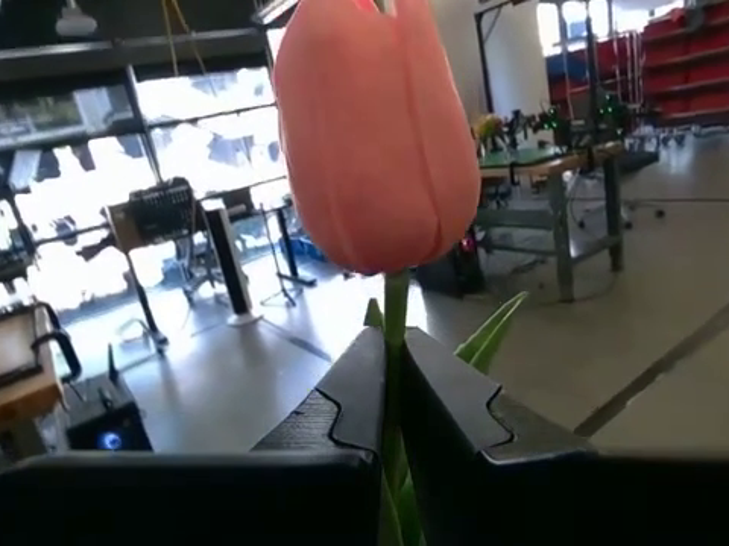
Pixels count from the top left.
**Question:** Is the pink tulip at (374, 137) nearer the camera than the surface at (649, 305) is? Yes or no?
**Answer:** yes

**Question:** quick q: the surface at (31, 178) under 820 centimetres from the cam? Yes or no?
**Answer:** yes

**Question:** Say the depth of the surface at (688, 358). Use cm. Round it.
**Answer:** roughly 218 centimetres

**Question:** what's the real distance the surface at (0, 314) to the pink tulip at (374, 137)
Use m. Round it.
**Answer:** roughly 2.37 metres

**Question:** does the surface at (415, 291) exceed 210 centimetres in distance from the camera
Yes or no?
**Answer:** yes

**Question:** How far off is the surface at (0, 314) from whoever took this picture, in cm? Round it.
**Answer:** roughly 193 centimetres

